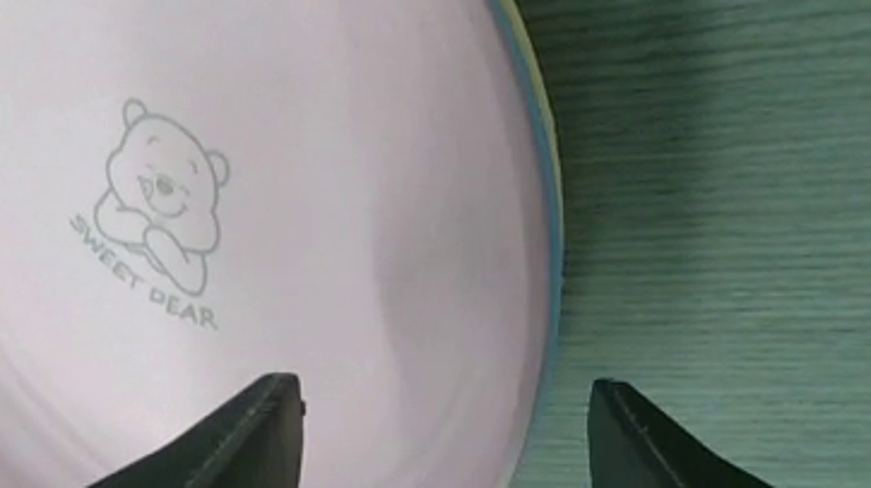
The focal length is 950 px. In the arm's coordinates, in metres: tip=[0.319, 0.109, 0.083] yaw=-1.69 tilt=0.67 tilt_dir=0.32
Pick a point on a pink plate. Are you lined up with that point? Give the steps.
Pink plate: at (152, 90)
Spot straight below the gripper: (539, 285)
Gap right in the image ≈ -0.083 m
Gap up in the image ≈ 0.041 m
Image right, in the arm's axes = (cos(yaw), sin(yaw)) = (cos(-1.69), sin(-1.69)) = (-0.119, -0.993)
Image up, in the arm's axes = (-sin(yaw), cos(yaw)) = (0.993, -0.119)
Move = gap right × image right + gap up × image up = -0.083 × (-0.119, -0.993) + 0.041 × (0.993, -0.119) = (0.051, 0.078) m
New position = tip + move = (0.319, 0.109) + (0.051, 0.078) = (0.370, 0.187) m
Length of the move = √(0.051² + 0.078²) = 0.093 m
Lined up (within 0.02 m)? 0.093 ≥ 0.02, so no
